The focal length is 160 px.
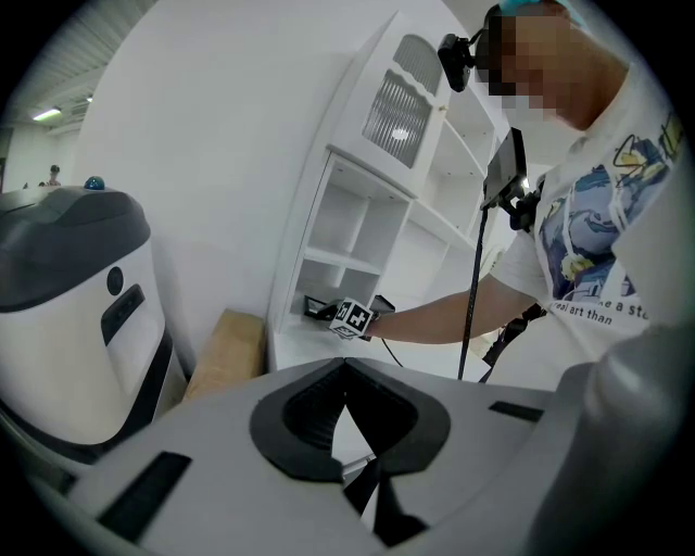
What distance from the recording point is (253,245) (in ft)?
1.723

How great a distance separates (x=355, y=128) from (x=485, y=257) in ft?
5.573

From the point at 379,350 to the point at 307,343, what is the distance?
249mm

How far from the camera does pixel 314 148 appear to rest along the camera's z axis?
40.6 centimetres

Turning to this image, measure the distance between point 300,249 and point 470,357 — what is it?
0.926 m

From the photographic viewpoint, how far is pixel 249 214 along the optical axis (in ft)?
1.586

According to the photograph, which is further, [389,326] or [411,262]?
[411,262]

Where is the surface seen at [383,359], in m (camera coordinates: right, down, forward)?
(0.123, 0.266, 0.492)

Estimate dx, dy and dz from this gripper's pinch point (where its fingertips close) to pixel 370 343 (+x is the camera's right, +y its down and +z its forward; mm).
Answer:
(80, 181, 447)

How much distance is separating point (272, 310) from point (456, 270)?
104.5 centimetres

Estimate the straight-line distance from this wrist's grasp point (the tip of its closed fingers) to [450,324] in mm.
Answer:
256

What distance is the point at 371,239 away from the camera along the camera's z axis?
58.1cm

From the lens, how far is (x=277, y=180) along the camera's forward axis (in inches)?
18.57

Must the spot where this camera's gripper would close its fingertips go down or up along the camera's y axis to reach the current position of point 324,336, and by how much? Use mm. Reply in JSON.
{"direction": "down", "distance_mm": 133}

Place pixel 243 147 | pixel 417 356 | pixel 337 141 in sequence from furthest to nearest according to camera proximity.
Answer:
pixel 417 356 > pixel 243 147 > pixel 337 141

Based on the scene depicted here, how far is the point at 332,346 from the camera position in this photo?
0.476 metres

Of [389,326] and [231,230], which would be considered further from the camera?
[231,230]

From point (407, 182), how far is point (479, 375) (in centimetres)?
82.3

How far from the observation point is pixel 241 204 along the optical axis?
463 mm

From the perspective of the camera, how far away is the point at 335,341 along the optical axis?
1.646 feet

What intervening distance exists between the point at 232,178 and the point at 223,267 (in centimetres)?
31.2

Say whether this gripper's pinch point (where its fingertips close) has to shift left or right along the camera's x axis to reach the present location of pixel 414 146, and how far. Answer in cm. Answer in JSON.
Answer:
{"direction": "right", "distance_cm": 18.2}

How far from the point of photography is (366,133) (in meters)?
0.313

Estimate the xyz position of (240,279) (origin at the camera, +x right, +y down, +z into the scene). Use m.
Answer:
(-0.394, 0.005, 0.551)

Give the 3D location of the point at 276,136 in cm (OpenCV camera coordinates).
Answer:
(-22.7, -46.5, 41.1)

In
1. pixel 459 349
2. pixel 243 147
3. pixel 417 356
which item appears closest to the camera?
pixel 243 147

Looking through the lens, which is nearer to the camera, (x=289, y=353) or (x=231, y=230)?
(x=289, y=353)
